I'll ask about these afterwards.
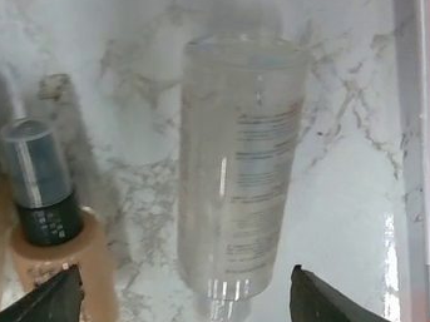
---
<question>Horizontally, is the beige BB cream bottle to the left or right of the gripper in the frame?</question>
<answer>left</answer>
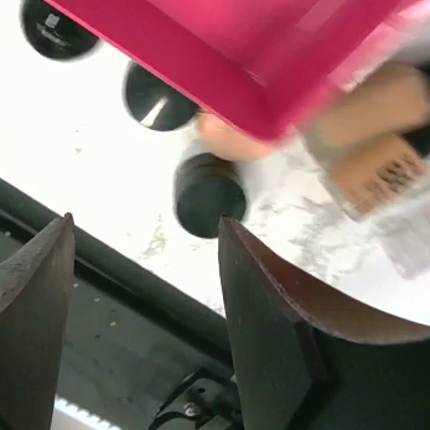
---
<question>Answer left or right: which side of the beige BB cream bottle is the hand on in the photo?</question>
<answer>left</answer>
